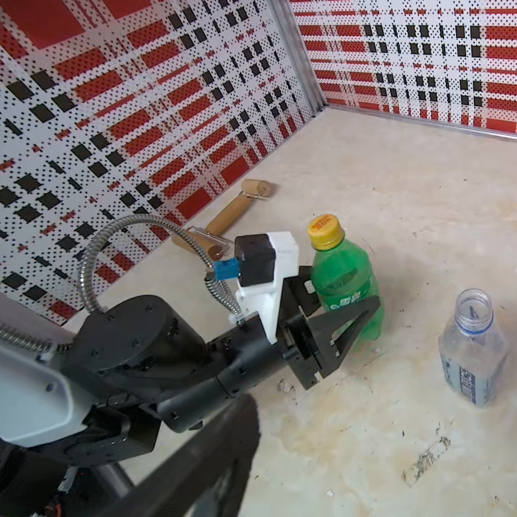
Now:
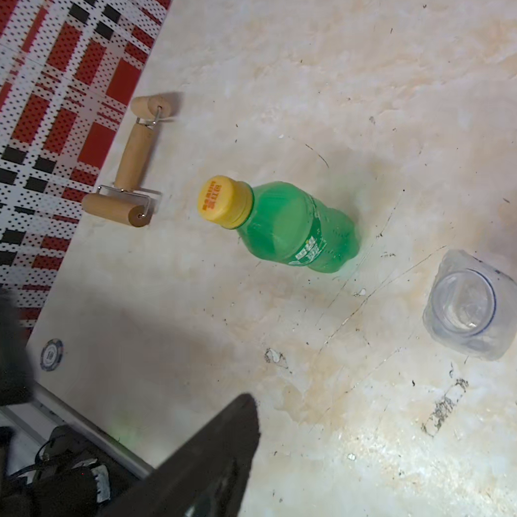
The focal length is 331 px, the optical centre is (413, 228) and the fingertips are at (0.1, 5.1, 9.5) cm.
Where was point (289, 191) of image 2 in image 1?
[358, 250]
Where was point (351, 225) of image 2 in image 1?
[382, 298]
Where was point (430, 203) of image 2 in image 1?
[445, 296]
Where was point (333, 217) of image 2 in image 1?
[376, 286]
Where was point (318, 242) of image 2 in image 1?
[361, 298]
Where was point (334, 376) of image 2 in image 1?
[334, 414]
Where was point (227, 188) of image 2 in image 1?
[334, 222]
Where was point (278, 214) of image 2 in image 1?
[348, 261]
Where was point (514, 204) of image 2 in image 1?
[508, 311]
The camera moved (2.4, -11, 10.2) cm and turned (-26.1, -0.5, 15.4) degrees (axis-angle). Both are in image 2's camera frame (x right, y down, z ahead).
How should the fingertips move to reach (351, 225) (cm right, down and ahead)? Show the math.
In image 1: (382, 298)
Lens distortion: small, but non-square pixels can throw off triangulation
Depth by eye ≈ 34.2 cm
Right of the camera = (x - centre x) · depth / focal length = (351 - 413) · 34.2 / 331 = -6.4 cm
Down from the camera = (y - centre y) · depth / focal length = (225 - 228) · 34.2 / 331 = -0.3 cm
Offset = (right, down, depth) - fingertips = (-6.4, -0.3, 34.2) - (0.1, 5.1, 9.5) = (-6.5, -5.4, 24.7) cm
Would the fingertips close on that exact spot? no
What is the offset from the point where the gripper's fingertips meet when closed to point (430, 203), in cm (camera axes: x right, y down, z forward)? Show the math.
In image 1: (445, 296)
Lens distortion: small, but non-square pixels can throw off triangulation
Depth by eye ≈ 34.4 cm
Right of the camera ≈ 1.8 cm
Down from the camera ≈ -2.4 cm
Offset = (right, down, depth) - fingertips = (1.8, -2.4, 34.4) - (0.1, 5.1, 9.5) = (1.7, -7.5, 24.9) cm
Would the fingertips close on that exact spot? no
